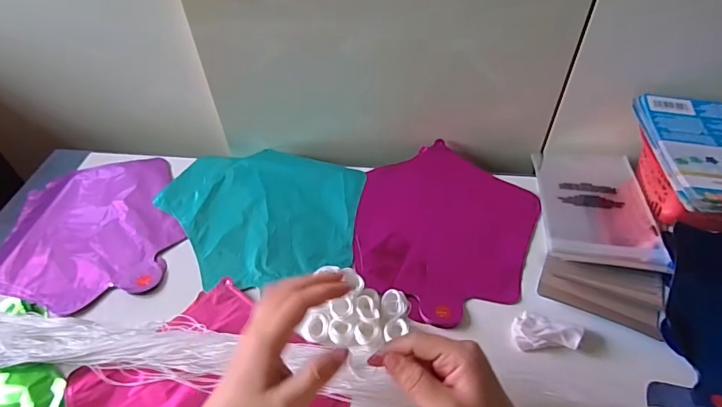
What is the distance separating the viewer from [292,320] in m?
0.300

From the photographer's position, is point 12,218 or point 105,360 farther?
point 12,218

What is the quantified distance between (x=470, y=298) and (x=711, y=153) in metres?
0.299

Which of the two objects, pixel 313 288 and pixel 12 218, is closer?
pixel 313 288

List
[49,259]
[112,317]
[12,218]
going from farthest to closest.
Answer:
[12,218]
[49,259]
[112,317]

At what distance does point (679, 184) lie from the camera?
0.433 meters

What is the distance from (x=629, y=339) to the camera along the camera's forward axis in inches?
16.60

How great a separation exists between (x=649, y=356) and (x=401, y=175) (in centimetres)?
33.0

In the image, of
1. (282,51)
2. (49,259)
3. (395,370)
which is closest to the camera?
(395,370)

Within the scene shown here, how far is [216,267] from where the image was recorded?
0.496 m

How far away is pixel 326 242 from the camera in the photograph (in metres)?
0.515

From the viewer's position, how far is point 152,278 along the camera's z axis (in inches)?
19.21

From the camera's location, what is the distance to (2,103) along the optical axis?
79.5 centimetres

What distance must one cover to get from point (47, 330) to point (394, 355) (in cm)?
35.1

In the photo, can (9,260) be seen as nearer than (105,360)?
No

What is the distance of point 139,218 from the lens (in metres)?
0.547

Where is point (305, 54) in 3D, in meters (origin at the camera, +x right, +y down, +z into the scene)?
(-0.101, -0.268, 0.793)

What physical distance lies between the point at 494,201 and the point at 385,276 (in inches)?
6.95

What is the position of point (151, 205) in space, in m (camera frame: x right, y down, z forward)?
(-0.267, 0.003, 0.565)

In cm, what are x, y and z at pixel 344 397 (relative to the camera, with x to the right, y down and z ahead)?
(-1.5, 17.2, 39.3)

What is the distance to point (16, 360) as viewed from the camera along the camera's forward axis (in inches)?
16.24

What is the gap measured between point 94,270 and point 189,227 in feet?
0.364

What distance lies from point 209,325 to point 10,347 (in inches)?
7.26
